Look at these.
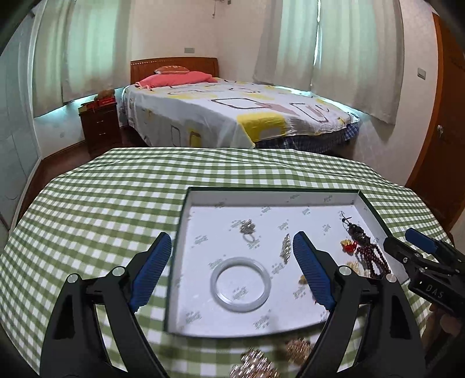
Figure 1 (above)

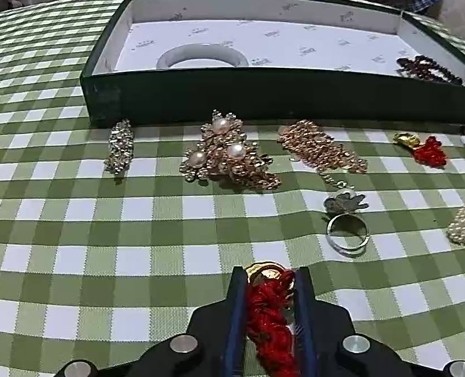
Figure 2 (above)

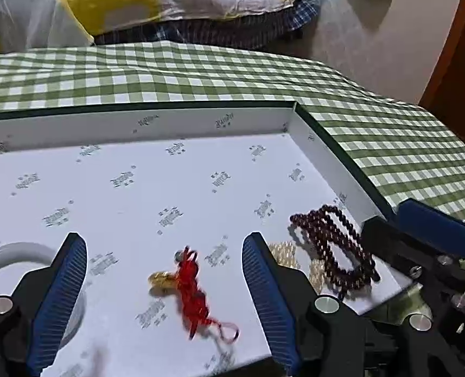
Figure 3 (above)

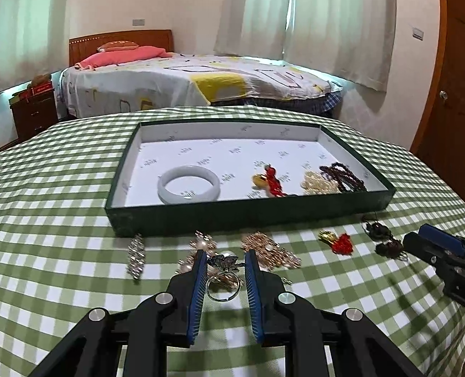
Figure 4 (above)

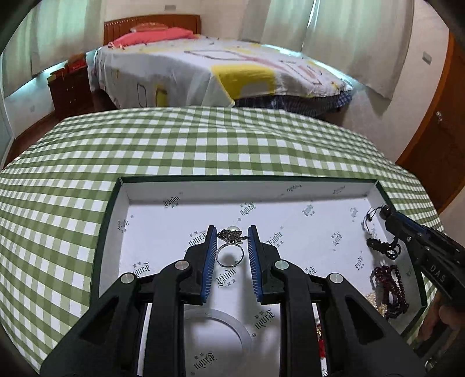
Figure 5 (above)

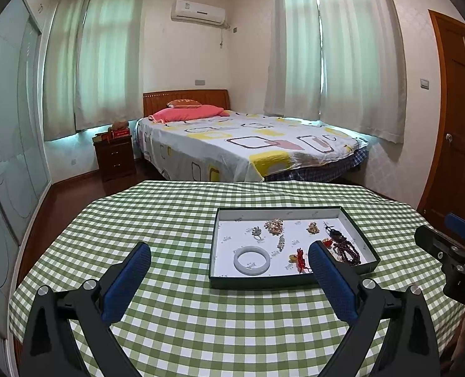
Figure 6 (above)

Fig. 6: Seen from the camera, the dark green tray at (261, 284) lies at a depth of 283 mm.
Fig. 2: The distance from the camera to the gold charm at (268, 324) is 111 mm.
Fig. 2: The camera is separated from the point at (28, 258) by 132 mm.
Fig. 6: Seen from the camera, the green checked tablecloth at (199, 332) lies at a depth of 217 mm.
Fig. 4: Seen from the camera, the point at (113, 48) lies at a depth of 1610 mm.
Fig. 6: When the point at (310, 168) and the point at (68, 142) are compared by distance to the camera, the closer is the point at (310, 168).
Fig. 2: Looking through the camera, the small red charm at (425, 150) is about 194 mm away.
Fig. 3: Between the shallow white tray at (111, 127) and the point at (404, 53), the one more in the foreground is the shallow white tray at (111, 127).
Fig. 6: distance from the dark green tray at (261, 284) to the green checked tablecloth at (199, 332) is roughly 127 mm
